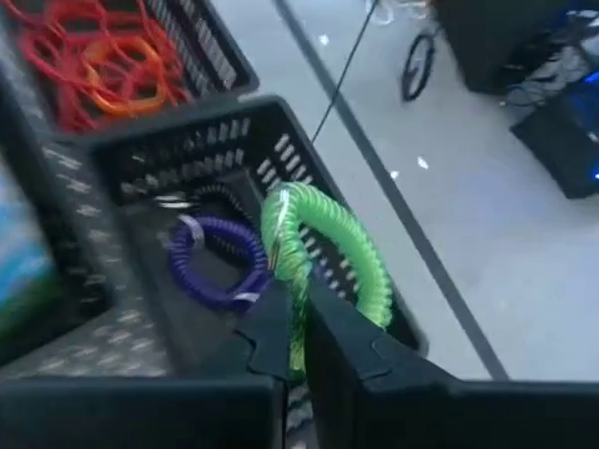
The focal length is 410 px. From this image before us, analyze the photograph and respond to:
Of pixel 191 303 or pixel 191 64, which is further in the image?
pixel 191 64

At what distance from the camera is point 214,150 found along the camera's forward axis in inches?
8.92

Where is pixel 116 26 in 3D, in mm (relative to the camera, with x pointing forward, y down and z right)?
(269, -138, -127)

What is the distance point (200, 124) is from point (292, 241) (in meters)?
0.12

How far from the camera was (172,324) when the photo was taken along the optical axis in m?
0.21

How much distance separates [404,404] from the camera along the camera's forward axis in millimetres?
47

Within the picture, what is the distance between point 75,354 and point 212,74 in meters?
0.18

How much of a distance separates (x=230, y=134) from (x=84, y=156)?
0.08 meters

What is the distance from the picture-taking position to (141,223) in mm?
222

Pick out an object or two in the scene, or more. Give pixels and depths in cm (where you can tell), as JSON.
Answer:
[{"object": "purple band", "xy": [220, 260]}, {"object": "tray", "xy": [240, 137], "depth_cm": 23.0}]

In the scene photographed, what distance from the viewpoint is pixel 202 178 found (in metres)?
0.24

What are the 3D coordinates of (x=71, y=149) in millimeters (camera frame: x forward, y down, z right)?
(171, -34, -101)

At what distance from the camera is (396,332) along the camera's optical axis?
20.5 centimetres

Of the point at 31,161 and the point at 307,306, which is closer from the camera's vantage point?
the point at 307,306

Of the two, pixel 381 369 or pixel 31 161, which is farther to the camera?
pixel 31 161

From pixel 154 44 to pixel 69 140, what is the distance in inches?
4.97

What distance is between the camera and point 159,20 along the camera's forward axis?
0.28 metres

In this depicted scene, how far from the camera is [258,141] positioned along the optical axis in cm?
24.0
